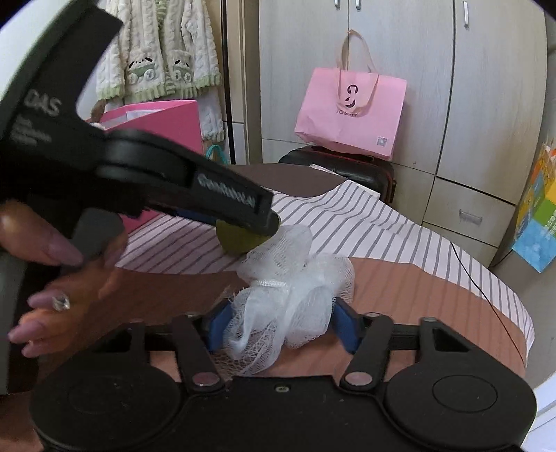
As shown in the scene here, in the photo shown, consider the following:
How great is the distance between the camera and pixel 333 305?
0.395 feet

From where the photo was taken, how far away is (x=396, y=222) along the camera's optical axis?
30.3cm

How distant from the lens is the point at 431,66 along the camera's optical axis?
0.554 m

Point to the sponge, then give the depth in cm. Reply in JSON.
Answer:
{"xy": [236, 242], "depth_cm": 19.4}

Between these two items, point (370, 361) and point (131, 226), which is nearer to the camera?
point (370, 361)

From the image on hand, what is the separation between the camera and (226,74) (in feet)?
2.273

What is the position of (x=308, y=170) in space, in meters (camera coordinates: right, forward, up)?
(0.047, 0.434, 0.129)

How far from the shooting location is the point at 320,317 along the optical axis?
0.116 metres

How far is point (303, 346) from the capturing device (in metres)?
0.145

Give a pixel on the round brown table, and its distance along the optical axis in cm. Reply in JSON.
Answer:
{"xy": [434, 296], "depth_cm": 17.4}

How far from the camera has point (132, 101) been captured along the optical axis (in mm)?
799

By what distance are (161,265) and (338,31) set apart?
88.8 cm

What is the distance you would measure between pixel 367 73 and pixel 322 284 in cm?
77.6

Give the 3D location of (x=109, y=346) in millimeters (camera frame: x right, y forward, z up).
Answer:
(-57, 67, -34)

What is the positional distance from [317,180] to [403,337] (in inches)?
13.59

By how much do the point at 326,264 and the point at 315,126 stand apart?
71.5cm

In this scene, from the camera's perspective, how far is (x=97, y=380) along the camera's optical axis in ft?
0.154

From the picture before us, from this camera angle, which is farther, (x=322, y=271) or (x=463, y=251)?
(x=463, y=251)

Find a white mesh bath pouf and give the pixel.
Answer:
[295,289]

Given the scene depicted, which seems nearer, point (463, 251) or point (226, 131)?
point (463, 251)
